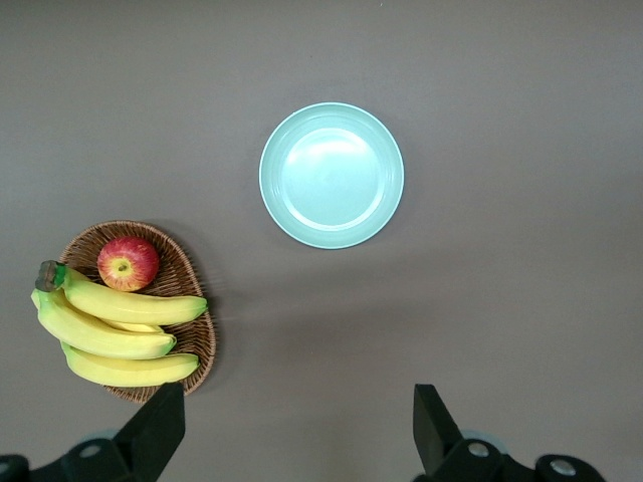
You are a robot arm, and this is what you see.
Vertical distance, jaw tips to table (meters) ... 0.408
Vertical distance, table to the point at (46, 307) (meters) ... 0.104
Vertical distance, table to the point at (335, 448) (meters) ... 0.000
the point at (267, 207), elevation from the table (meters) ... 0.023
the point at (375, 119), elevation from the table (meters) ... 0.022
